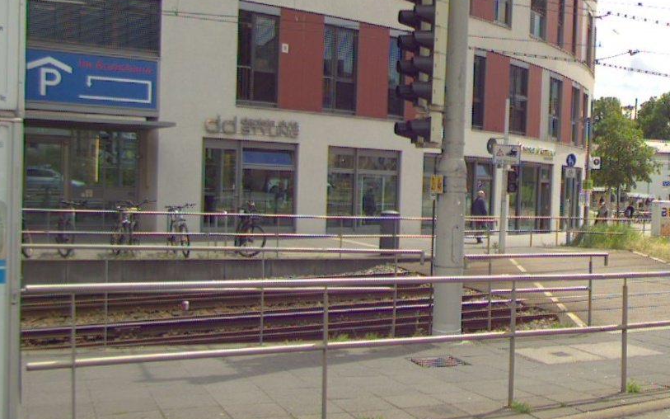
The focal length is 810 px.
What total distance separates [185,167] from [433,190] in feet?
51.8

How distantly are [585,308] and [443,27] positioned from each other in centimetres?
447

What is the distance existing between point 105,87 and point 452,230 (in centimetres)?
1626

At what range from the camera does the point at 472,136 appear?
30.3 metres

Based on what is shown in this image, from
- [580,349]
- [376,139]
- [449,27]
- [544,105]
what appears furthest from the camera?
[544,105]

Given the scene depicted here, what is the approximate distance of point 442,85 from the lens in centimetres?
891

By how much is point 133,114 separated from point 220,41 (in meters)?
3.74

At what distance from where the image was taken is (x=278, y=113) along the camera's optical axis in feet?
82.3

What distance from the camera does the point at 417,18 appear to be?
890 cm

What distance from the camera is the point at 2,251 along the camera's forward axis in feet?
15.1

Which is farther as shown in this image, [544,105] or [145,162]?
[544,105]

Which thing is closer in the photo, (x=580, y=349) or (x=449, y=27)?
(x=580, y=349)

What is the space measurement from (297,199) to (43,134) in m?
7.22

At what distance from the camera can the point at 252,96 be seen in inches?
980

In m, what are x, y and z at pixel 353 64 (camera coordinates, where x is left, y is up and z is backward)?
(-0.64, 4.48, -26.38)

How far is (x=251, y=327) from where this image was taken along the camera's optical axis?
1055 cm

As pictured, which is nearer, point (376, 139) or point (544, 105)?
point (376, 139)

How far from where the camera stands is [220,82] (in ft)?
79.4

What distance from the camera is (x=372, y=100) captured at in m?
27.0

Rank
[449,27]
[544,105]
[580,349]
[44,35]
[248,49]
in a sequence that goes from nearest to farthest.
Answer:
1. [580,349]
2. [449,27]
3. [44,35]
4. [248,49]
5. [544,105]

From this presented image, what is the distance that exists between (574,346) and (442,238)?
183 cm

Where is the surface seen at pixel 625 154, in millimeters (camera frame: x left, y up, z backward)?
(-19914, 3656, -53504)

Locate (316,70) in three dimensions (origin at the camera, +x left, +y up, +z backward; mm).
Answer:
(523, 4154, -25664)
